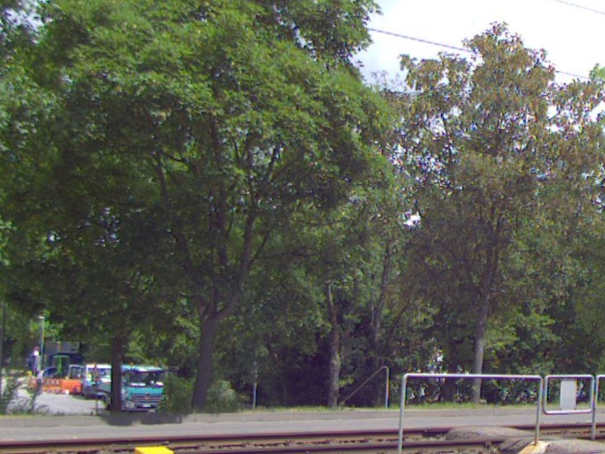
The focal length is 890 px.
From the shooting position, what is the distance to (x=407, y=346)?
1731 inches

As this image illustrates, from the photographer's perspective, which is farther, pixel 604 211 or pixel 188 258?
pixel 604 211

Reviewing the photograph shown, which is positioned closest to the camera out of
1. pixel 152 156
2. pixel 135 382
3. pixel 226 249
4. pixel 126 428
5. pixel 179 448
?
pixel 179 448

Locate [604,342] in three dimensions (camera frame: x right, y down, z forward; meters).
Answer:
(15.90, 5.72, 45.00)

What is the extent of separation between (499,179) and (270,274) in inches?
221

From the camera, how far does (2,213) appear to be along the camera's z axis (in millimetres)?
16439

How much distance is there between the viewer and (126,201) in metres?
17.4

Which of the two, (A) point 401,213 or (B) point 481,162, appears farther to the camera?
(A) point 401,213

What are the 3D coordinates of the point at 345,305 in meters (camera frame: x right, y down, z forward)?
(1.66, 2.82, 33.15)

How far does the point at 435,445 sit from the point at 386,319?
28.4 m

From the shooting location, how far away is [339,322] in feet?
115

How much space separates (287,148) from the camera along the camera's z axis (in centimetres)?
1790

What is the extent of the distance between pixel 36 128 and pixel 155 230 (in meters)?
2.55

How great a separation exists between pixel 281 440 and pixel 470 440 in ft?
8.71

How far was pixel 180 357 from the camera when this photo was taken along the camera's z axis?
238 ft

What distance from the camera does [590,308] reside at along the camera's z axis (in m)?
23.9

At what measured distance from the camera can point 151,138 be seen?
17905 mm

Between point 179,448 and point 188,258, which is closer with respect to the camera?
point 179,448

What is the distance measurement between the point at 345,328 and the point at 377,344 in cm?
161

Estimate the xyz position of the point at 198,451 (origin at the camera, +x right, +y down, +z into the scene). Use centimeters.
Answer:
(-122, 254, 1043)

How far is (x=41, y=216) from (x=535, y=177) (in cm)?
1139

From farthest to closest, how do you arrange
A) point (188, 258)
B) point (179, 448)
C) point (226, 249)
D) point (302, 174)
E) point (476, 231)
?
point (476, 231) → point (226, 249) → point (188, 258) → point (302, 174) → point (179, 448)

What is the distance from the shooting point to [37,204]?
17.4 m
